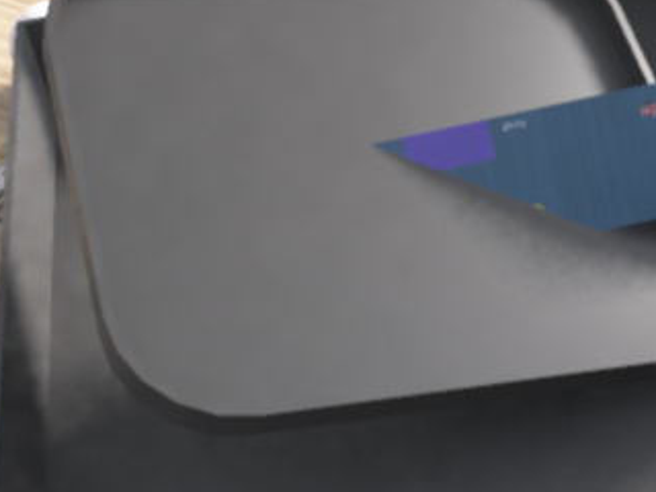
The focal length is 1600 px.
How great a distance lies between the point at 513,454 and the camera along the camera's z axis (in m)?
0.74

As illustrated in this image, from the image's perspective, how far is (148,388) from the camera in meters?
0.65

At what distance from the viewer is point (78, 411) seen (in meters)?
0.82

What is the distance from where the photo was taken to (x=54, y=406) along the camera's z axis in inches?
32.38

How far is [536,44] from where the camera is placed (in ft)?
2.71

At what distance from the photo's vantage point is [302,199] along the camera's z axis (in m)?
0.74

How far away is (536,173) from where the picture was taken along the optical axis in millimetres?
764

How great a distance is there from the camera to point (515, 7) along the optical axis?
84.0 cm
